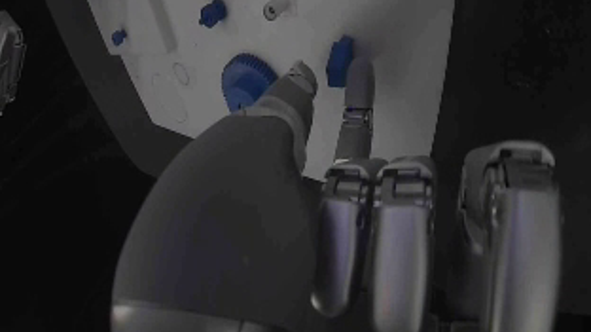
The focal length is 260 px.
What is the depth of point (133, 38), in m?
0.232
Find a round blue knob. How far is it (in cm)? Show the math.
Pixel: (243, 80)
Edges: (226, 97), (262, 61)
Size in pixels = sqrt((262 - 226)**2 + (97 - 61)**2) = 51 px
True size ~ 4.0 cm
Depth = focal length * true size / size in pixels = 260 * 4.0 / 51 = 20.4 cm
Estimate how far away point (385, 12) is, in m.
0.131
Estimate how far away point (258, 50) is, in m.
0.188
